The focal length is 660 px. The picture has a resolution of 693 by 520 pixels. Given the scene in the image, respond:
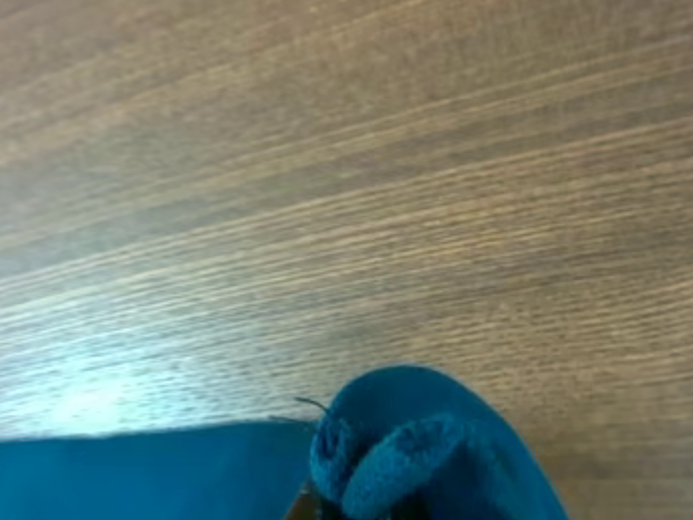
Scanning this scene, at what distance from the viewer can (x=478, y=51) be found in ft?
0.72

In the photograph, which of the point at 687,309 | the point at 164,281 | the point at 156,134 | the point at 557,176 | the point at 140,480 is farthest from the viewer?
the point at 156,134

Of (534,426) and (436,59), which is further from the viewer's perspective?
(436,59)

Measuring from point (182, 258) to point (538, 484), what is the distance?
0.14 meters

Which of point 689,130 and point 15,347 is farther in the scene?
point 15,347

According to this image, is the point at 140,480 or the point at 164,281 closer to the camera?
the point at 140,480

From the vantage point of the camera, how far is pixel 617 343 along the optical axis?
7.10 inches

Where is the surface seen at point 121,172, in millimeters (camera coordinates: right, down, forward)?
(-89, -35, 263)

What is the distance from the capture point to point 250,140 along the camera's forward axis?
245 millimetres

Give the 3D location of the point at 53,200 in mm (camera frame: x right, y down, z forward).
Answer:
(-120, -24, 272)

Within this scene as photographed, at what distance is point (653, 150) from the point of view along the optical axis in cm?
19.1

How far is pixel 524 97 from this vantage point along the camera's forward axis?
211 millimetres

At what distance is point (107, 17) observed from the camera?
29.1cm

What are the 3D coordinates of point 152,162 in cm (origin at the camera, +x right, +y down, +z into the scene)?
(-7.6, -3.8, 25.9)

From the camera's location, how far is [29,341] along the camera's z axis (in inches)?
10.06

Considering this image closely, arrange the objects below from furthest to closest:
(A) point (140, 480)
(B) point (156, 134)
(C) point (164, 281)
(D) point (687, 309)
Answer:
1. (B) point (156, 134)
2. (C) point (164, 281)
3. (A) point (140, 480)
4. (D) point (687, 309)

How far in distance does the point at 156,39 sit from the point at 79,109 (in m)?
0.04

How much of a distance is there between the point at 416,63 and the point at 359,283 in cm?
8.0

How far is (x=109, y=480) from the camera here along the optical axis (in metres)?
0.23

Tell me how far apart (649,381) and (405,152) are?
0.10 meters

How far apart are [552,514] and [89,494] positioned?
154 mm

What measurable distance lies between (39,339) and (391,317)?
141 mm

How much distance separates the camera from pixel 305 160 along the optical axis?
0.23 metres
